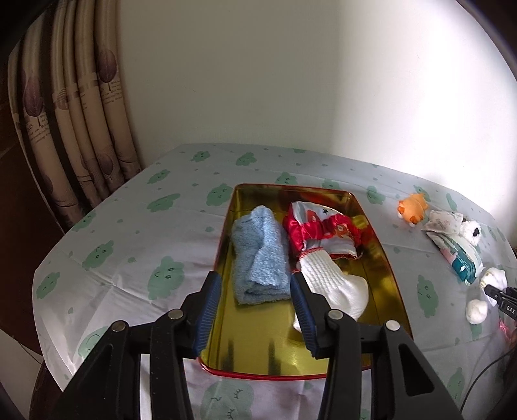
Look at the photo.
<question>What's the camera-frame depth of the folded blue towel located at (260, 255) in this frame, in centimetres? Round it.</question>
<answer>19 cm.</answer>
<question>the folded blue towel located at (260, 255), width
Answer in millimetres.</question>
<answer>57 mm.</answer>
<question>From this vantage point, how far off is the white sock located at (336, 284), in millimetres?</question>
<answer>169 mm.</answer>
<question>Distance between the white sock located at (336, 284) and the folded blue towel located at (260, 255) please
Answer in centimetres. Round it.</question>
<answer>8 cm.</answer>
